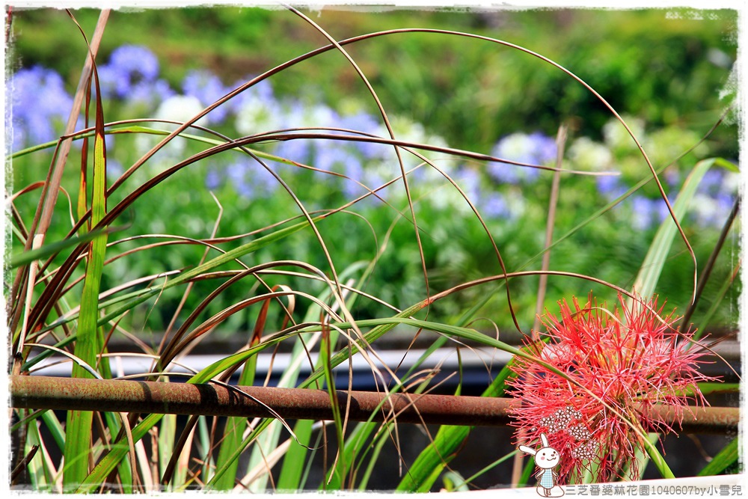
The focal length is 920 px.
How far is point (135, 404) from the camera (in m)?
0.821
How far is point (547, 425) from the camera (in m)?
0.876
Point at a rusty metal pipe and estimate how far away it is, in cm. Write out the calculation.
Location: (292, 402)
Opposite edges: (15, 391), (737, 423)
Span in pixels = sqrt((737 - 15)^2 + (423 - 391)^2) = 723 px
Actual span ≈ 67.4 cm
Distance = focal length * actual span / span in pixels = 920 * 67.4 / 723 = 85.8 cm
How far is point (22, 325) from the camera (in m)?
0.923
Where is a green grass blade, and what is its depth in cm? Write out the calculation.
Location: (87, 318)
Opposite edges: (72, 488), (96, 75)
Span in pixels = sqrt((96 - 72)^2 + (488 - 75)^2) = 414 px
Actual span ≈ 39.8 cm
Distance = focal length * actual span / span in pixels = 920 * 39.8 / 414 = 88.4 cm
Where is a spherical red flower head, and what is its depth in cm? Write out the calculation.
Location: (604, 384)
Opposite edges: (517, 443), (690, 332)
Span in pixels = sqrt((690 - 517)^2 + (443 - 332)^2) = 206 px
Actual span ≈ 19.6 cm
Distance = focal length * actual span / span in pixels = 920 * 19.6 / 206 = 87.5 cm
